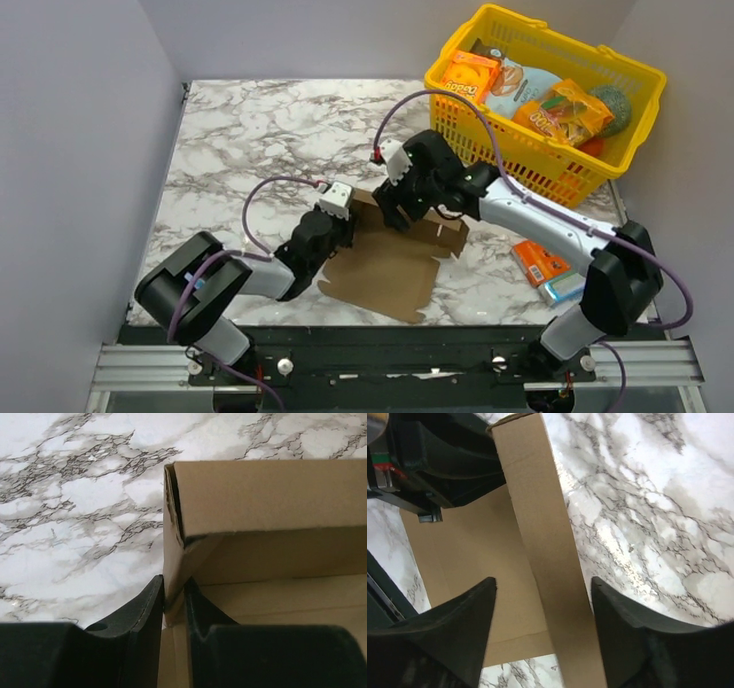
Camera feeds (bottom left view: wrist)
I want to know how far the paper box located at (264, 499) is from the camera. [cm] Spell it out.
Eight centimetres
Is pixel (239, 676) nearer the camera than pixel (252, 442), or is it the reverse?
Pixel (239, 676)
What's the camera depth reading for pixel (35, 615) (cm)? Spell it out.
Eighteen centimetres
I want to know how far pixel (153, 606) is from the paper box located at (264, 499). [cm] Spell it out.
Six centimetres
